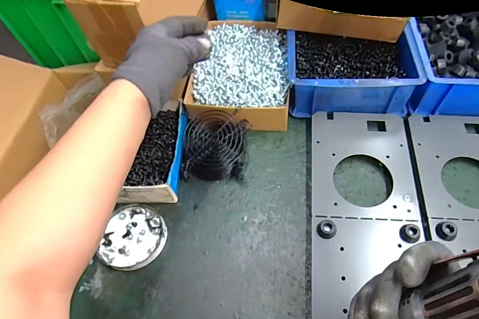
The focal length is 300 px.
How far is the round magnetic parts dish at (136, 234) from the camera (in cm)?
40.5
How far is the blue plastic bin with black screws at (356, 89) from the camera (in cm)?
50.4
